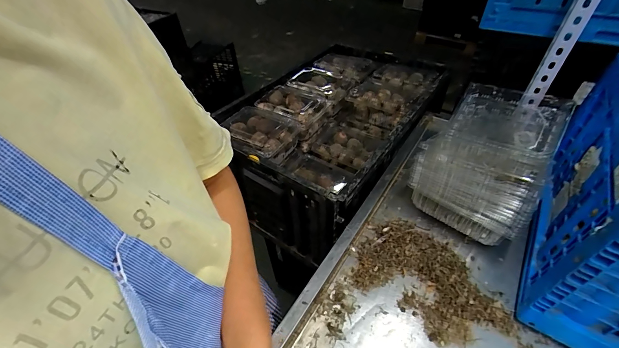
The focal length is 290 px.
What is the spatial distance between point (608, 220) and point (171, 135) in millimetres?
405

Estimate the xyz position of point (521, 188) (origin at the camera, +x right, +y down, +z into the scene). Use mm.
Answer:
(286, 20, 394)

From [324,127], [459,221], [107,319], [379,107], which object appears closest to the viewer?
[107,319]

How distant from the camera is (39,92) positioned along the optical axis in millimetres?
149

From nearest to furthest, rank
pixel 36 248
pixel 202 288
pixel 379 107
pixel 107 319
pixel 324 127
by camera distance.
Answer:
pixel 36 248
pixel 107 319
pixel 202 288
pixel 379 107
pixel 324 127

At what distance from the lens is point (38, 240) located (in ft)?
0.442

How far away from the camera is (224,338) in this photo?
24.5cm

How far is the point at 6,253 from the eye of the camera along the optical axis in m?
0.125

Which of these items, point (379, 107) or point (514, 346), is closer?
point (514, 346)

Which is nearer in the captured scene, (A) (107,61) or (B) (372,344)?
(A) (107,61)

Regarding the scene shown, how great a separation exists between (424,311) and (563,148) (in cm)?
41.2

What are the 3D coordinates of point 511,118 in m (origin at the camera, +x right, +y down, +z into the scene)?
(0.396, -0.109, 0.573)

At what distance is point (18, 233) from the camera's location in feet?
0.424

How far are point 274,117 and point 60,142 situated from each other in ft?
1.835

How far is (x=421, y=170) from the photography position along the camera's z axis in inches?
18.68

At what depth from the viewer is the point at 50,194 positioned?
0.457 ft

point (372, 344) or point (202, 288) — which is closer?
point (202, 288)

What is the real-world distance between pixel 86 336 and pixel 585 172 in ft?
1.958

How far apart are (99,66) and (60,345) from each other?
0.153m

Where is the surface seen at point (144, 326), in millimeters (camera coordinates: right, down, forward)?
(-100, 92, 177)

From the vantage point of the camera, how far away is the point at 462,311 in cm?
40.0

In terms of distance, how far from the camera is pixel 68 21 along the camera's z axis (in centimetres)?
16.2

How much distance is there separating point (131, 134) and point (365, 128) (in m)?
0.632
